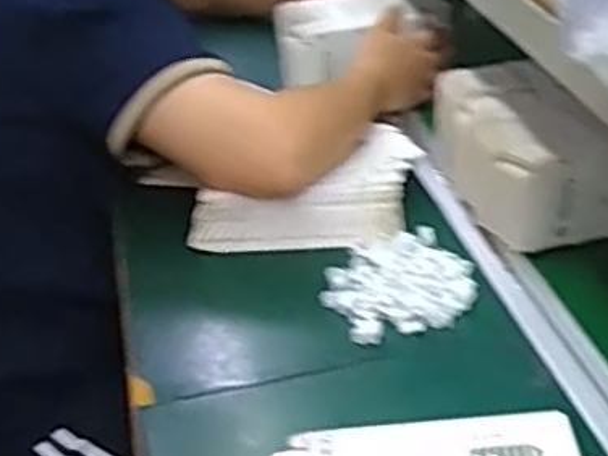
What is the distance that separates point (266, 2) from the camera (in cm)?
109.5

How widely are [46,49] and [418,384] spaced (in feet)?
1.519

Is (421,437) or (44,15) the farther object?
(44,15)

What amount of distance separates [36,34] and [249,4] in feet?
0.912

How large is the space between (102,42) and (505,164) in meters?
0.395

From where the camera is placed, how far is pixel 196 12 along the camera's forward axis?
3.287 feet

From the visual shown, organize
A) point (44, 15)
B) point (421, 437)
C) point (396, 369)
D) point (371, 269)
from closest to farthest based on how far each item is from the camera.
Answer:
point (421, 437) < point (396, 369) < point (371, 269) < point (44, 15)

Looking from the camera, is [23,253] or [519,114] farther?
[23,253]

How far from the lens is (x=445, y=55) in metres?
1.020

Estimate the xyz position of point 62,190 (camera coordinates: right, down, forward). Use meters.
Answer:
(-0.234, -0.037, 0.918)

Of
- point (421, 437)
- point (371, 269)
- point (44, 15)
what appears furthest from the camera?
point (44, 15)

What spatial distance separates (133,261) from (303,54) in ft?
1.053

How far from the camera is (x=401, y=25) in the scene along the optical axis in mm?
999

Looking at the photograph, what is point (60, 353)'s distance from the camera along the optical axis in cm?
94.9

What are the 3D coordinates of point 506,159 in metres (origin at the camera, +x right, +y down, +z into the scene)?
(0.164, -0.056, 0.760)

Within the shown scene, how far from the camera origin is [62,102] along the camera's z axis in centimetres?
89.5

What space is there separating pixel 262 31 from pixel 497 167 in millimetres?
430

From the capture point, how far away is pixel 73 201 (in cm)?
92.4

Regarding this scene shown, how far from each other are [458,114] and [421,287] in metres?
0.177

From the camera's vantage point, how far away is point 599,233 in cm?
77.9

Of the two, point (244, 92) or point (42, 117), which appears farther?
point (42, 117)

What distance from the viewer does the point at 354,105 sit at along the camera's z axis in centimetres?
83.5

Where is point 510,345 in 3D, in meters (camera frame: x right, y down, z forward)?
(0.153, 0.087, 0.696)
